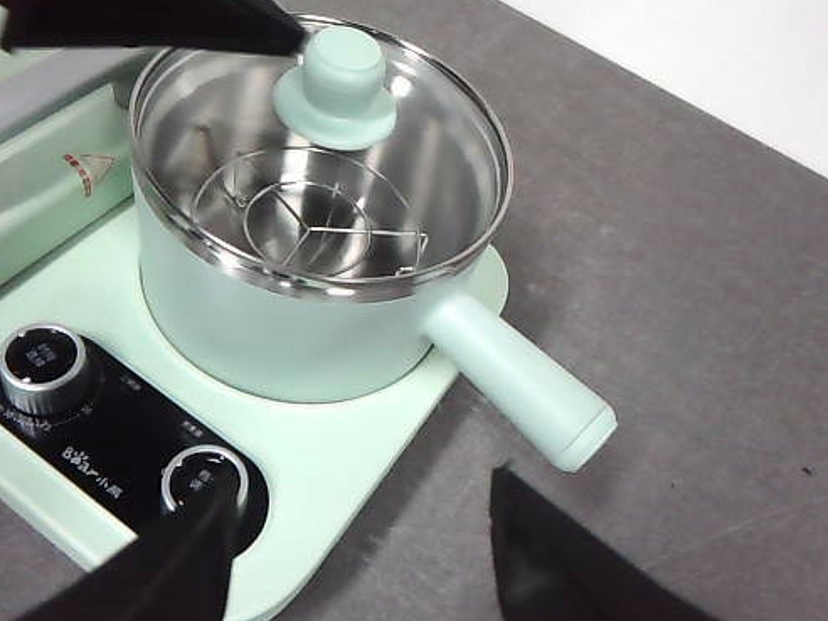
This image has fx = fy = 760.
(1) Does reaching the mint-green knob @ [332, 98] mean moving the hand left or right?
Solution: left
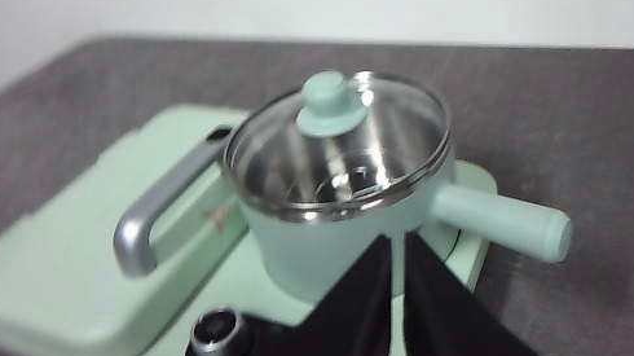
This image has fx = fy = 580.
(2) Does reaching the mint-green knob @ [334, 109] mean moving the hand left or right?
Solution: left
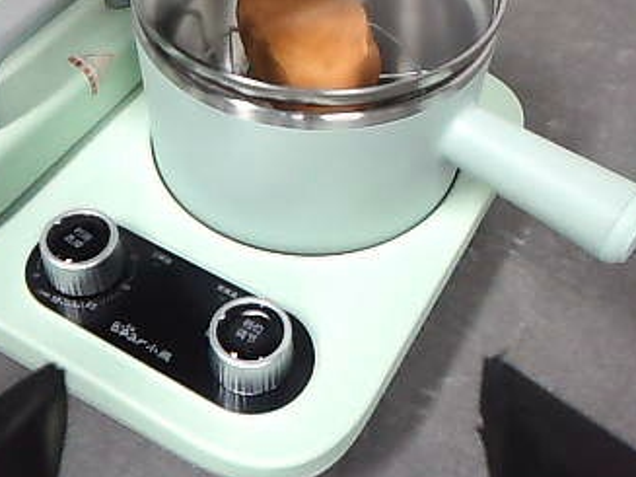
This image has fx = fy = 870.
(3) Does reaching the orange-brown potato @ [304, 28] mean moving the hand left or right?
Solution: right
